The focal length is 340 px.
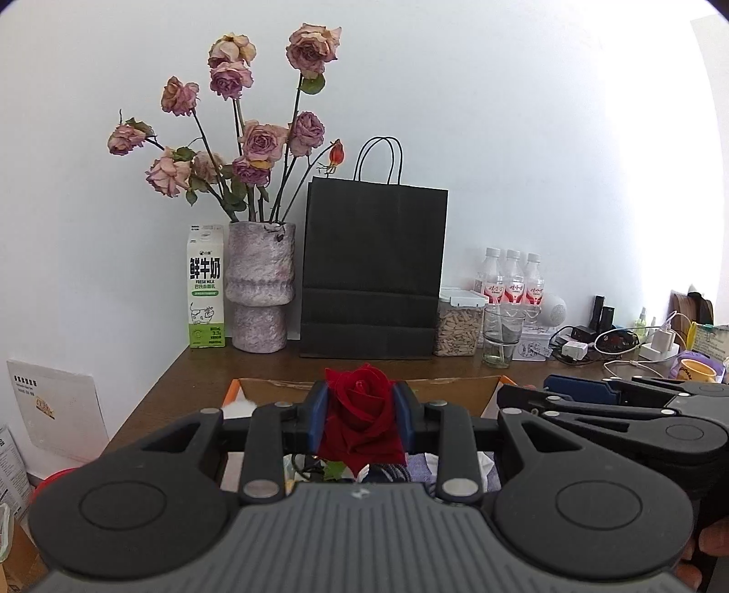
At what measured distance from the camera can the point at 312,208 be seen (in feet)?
1.915

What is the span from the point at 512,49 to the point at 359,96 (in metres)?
0.461

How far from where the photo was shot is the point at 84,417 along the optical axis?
69.7 cm

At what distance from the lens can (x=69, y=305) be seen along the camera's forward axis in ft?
2.076

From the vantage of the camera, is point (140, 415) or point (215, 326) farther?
point (215, 326)

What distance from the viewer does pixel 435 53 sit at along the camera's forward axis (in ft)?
2.063

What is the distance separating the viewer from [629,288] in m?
0.847

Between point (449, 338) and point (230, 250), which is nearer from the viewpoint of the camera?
point (230, 250)

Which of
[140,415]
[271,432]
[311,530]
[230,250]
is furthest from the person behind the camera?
[230,250]

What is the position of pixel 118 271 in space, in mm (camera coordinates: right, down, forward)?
(-565, -77, 641)

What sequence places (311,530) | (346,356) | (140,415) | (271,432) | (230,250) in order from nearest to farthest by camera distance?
(311,530)
(271,432)
(140,415)
(230,250)
(346,356)

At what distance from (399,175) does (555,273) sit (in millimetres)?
482

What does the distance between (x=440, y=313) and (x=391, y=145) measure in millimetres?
361

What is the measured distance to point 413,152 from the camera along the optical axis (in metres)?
0.680

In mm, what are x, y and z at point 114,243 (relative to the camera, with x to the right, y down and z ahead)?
(-571, -141, 626)

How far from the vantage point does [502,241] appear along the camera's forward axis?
751mm

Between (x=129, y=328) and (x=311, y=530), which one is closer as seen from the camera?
(x=311, y=530)

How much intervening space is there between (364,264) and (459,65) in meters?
0.550

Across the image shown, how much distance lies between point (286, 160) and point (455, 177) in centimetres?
38.8

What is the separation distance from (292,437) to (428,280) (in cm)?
55.5

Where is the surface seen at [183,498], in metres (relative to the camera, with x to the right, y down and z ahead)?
(-0.034, 0.037, 0.050)

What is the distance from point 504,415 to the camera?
0.093m

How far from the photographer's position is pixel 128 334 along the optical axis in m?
0.675
